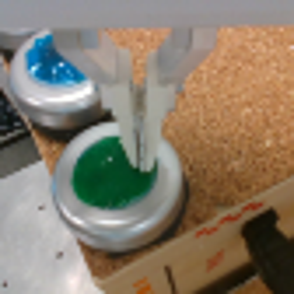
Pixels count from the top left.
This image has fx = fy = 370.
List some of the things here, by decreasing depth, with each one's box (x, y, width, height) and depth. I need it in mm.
white metal plate: [0, 164, 102, 130]; 638 mm
wooden board: [102, 178, 192, 116]; 278 mm
wooden board: [32, 28, 262, 252]; 228 mm
blue push button: [24, 35, 64, 53]; 211 mm
green push button: [74, 136, 84, 74]; 174 mm

